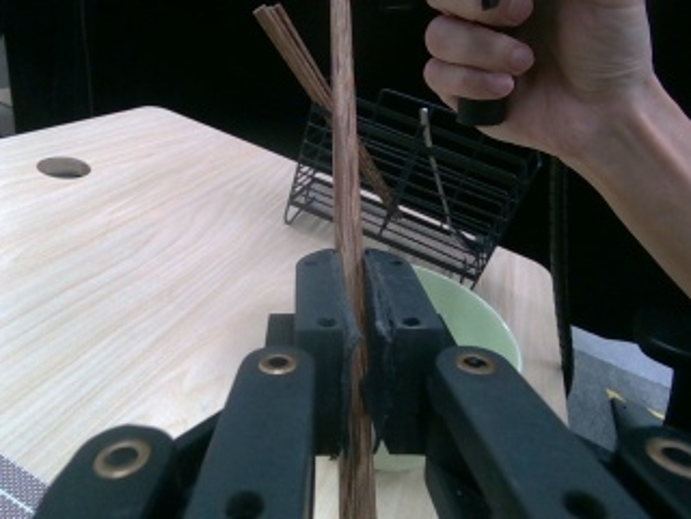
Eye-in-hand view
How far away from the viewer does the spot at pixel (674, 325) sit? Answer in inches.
19.5 inches.
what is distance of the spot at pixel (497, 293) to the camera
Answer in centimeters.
51.6 centimeters.
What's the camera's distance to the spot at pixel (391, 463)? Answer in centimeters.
26.9 centimeters.
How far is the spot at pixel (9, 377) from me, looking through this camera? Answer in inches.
9.9 inches.
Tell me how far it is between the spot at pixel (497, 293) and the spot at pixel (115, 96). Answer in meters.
1.408 meters.
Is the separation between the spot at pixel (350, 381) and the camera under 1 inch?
No.
